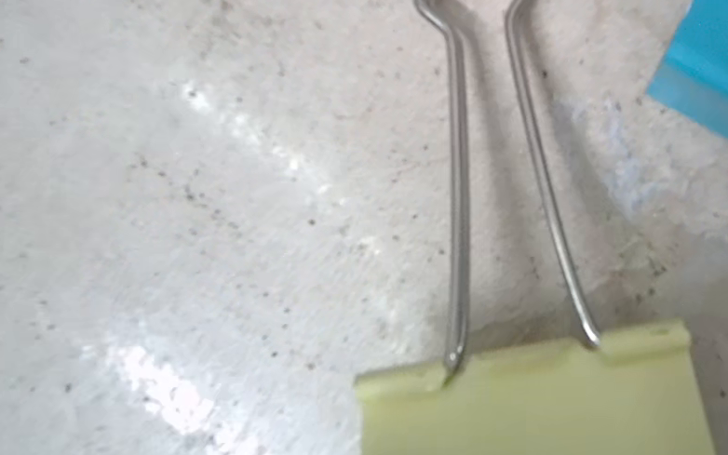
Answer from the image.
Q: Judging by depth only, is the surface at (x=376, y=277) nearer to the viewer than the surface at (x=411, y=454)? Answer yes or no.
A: no
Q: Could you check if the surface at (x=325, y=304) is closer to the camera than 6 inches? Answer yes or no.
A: yes
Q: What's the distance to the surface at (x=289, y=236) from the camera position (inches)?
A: 5.0
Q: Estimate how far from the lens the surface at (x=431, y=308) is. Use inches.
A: 4.6
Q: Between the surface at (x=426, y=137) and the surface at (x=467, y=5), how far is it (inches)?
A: 1.0
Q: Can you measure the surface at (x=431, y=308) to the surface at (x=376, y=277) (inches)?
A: 0.5
